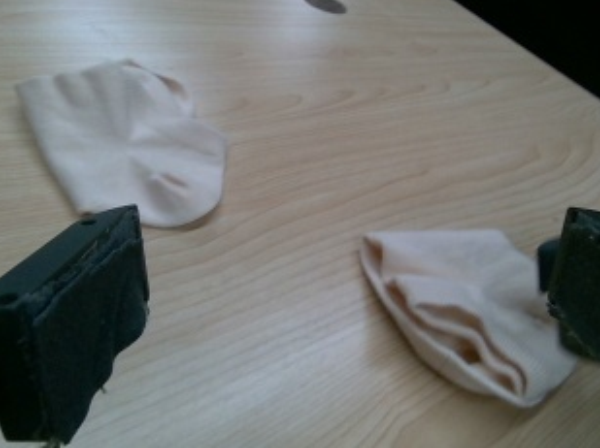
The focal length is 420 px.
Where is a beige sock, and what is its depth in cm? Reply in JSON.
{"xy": [451, 278], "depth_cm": 19.9}
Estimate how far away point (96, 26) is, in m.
0.298
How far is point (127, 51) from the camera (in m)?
0.286
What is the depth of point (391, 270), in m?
0.203
